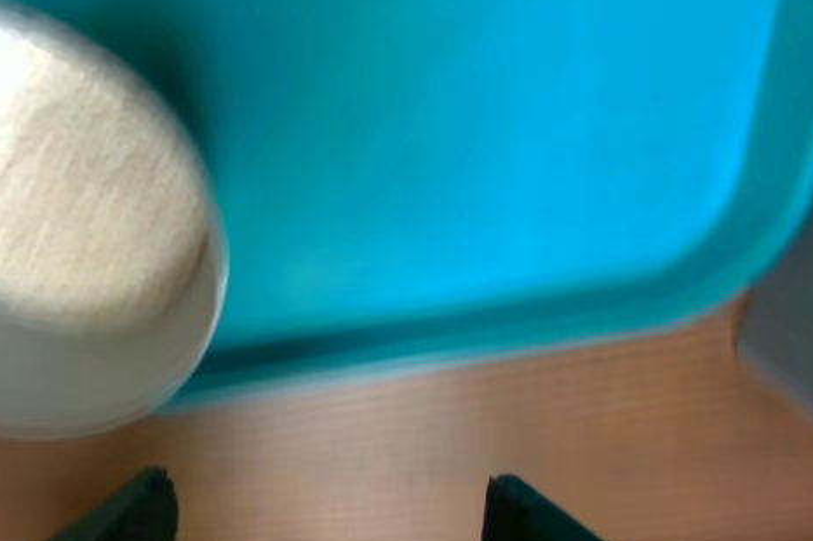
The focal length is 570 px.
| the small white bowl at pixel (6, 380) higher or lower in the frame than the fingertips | higher |
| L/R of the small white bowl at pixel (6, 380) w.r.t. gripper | left |
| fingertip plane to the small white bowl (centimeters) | 8.1 |
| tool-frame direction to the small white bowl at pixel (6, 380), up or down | down |
